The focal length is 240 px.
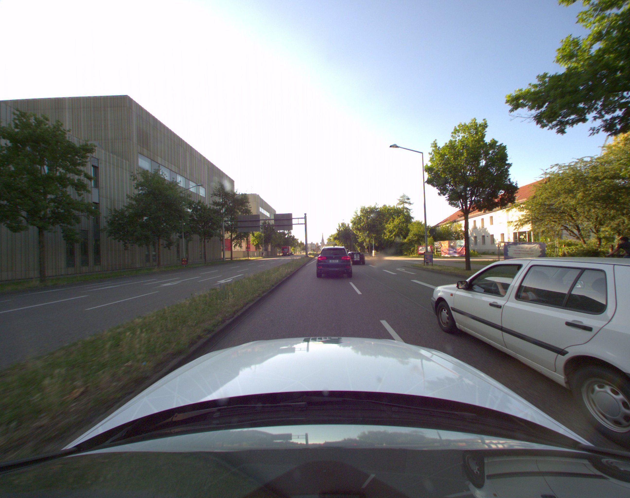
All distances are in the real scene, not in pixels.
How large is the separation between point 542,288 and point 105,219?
1402 inches

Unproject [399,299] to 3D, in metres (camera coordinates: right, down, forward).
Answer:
(2.43, 1.54, 7.12)

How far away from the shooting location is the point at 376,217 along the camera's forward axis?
139 feet

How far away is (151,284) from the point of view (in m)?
12.8

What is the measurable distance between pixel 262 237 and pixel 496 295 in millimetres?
64899

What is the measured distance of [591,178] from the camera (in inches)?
541

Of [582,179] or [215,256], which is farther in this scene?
[215,256]

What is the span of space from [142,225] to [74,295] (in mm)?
14731

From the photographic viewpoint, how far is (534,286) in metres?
2.64

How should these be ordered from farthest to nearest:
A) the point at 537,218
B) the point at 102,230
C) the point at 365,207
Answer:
the point at 365,207
the point at 102,230
the point at 537,218

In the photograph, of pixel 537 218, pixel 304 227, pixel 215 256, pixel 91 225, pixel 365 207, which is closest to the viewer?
pixel 537 218

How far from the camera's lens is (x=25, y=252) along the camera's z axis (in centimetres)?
1916

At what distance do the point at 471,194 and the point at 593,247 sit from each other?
9595 millimetres

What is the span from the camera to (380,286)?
9.58 m

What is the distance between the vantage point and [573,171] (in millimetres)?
14807

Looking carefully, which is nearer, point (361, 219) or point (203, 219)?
point (203, 219)

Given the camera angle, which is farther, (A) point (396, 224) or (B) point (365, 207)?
(A) point (396, 224)

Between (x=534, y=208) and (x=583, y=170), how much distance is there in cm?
321

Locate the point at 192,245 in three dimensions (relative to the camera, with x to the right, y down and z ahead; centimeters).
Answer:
(-2355, -41, 4373)

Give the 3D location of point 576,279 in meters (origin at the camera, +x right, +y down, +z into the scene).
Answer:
(2.83, 0.34, 2.59)

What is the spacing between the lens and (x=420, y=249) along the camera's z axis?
42.2 meters

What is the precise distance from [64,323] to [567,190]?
24821 mm

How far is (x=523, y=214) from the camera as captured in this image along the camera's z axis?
17.8 meters
